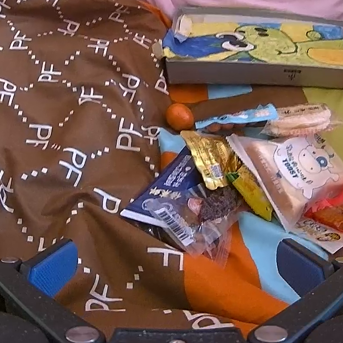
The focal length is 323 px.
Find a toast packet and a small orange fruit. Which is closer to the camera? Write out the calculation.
Toast packet: pixel (295, 176), depth: about 29.5 cm
Small orange fruit: pixel (179, 117), depth: about 38.7 cm
Depths: 29.5 < 38.7
Closer: toast packet
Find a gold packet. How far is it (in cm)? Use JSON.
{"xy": [210, 158], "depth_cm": 29.8}
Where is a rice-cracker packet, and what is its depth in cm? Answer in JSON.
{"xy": [300, 120], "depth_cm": 31.9}
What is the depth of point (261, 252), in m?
0.254
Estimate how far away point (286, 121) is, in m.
0.325
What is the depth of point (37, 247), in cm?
23.2
